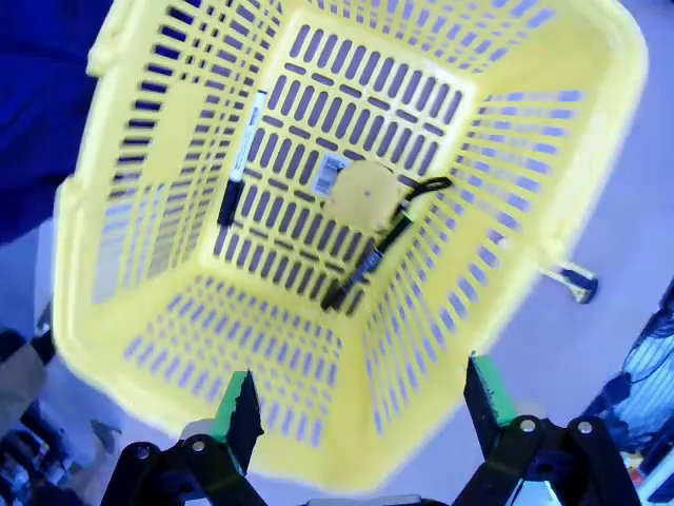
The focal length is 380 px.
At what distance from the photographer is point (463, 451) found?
0.451 meters

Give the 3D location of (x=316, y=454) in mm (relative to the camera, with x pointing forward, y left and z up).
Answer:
(248, 13, -142)

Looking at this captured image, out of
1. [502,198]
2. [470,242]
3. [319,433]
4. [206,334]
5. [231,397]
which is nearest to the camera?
[231,397]

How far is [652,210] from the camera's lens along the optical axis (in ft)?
1.077

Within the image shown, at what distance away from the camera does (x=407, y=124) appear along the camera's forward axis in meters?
0.326

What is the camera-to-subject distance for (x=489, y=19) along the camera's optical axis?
0.191m

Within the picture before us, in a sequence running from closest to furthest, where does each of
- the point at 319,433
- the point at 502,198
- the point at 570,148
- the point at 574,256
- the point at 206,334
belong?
the point at 570,148, the point at 502,198, the point at 319,433, the point at 206,334, the point at 574,256

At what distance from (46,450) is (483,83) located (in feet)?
9.422

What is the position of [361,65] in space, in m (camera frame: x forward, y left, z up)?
(0.312, -0.024, 0.170)

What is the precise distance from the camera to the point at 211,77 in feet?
0.804

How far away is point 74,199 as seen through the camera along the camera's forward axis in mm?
180

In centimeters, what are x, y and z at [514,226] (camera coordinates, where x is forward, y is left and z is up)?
(19.6, -10.0, 1.7)

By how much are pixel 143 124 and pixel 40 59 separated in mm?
153

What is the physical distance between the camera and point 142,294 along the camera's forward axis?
29.7 centimetres

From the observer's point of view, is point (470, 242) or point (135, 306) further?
point (135, 306)

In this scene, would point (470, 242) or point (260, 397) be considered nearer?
point (470, 242)

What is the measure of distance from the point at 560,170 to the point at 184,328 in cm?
29.7

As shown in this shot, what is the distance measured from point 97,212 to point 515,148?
0.878 feet

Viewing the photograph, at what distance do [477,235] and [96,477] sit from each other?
7.062 ft

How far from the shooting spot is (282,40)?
0.306 meters

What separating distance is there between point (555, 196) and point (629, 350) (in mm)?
385

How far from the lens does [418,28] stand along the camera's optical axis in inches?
9.85
